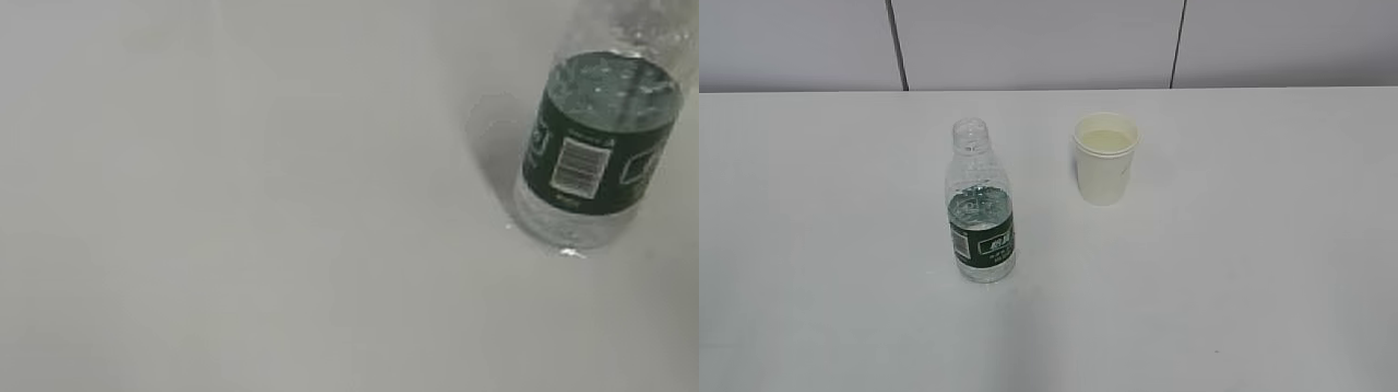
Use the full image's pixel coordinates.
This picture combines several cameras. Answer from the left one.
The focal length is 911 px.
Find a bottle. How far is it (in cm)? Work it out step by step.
Pixel: (606, 96)
Edge pixels: (557, 49), (681, 89)
Span in pixels = √((681 − 557)² + (89 − 49)²) = 130 px
Physical span ≈ 5.6 cm
Distance = focal length × physical span ÷ span in pixels = 911 × 5.6 ÷ 130 = 39.2 cm
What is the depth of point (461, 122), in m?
0.544
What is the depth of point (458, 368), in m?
0.429
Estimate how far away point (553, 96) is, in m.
0.431
